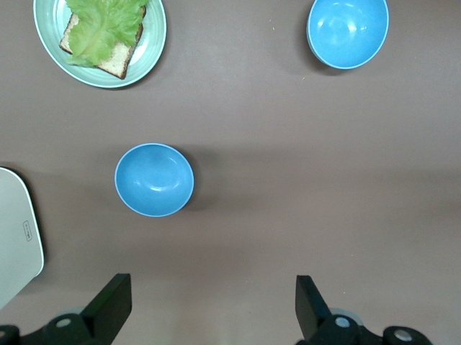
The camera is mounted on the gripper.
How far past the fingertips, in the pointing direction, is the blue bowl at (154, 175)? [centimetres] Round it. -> 37
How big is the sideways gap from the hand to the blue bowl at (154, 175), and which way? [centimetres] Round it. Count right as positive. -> -14
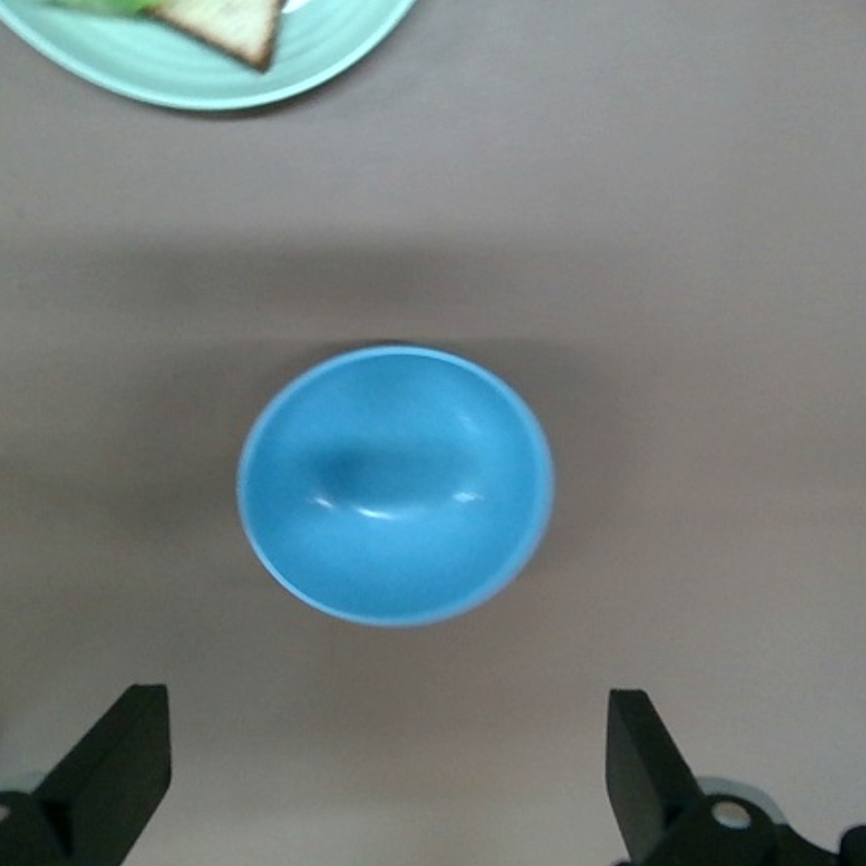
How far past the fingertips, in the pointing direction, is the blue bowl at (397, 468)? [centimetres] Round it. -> 21
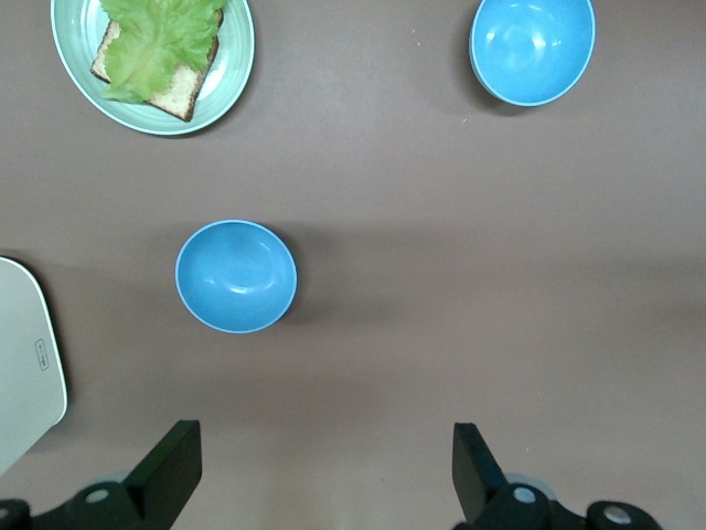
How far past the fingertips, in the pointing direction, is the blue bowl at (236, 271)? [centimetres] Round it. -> 37
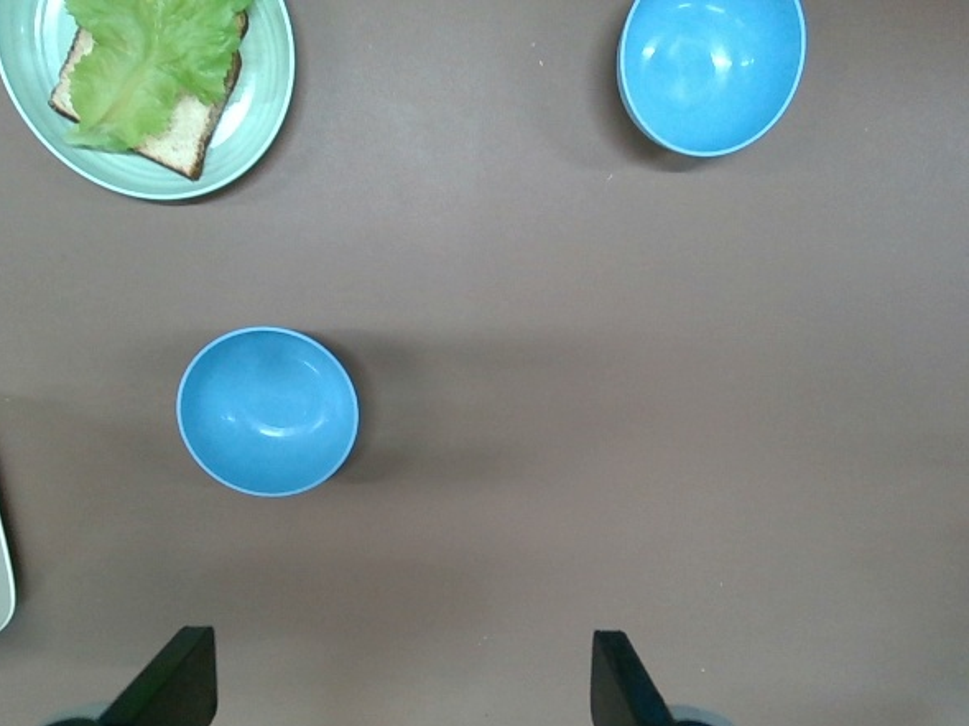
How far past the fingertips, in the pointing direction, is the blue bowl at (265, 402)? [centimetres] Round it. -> 36
